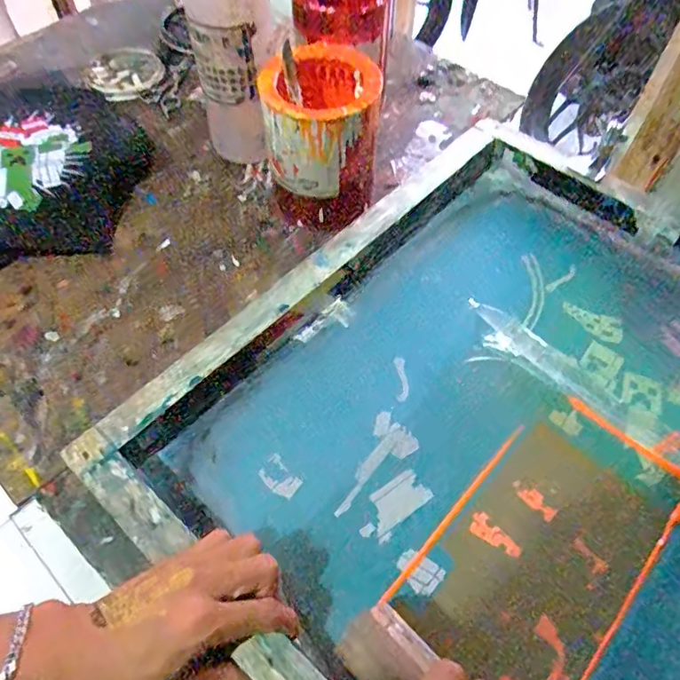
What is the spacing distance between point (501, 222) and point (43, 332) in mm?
467

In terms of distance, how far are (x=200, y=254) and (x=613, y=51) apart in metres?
1.317

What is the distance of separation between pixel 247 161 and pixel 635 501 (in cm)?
50.9

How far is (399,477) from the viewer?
0.428 meters

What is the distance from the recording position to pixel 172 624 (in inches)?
11.48

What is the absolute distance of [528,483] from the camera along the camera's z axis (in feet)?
1.391

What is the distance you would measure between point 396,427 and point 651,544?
0.671 ft

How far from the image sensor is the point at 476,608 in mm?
374

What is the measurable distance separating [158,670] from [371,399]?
0.251 meters

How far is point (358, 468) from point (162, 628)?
187mm

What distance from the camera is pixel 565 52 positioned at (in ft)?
4.724

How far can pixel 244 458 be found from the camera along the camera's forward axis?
0.437 meters

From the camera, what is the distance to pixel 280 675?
326 millimetres

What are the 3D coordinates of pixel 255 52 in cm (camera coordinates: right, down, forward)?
(-8.2, -27.7, 52.2)

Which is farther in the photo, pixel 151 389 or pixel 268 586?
pixel 151 389

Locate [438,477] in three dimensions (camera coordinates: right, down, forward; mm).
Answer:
(78, 108, 427)

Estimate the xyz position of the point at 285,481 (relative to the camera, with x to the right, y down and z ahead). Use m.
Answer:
(-0.043, 0.112, 0.426)

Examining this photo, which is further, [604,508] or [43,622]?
[604,508]

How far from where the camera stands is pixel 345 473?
0.430m

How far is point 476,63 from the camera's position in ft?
5.881

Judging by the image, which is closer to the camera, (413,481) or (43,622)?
(43,622)

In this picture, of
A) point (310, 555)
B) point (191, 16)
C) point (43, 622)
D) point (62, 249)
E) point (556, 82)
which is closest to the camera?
point (43, 622)

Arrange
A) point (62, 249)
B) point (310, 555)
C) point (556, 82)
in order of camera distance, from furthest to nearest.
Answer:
1. point (556, 82)
2. point (62, 249)
3. point (310, 555)
